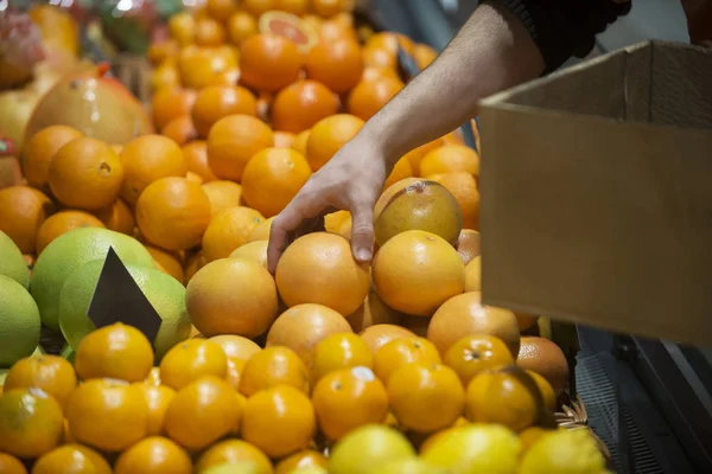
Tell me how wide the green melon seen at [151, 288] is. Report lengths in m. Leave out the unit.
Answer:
0.14
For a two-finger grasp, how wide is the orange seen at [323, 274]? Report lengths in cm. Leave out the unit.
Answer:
10
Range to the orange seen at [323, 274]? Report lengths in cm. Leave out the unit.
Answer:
134
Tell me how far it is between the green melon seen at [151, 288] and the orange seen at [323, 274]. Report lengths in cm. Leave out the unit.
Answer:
22
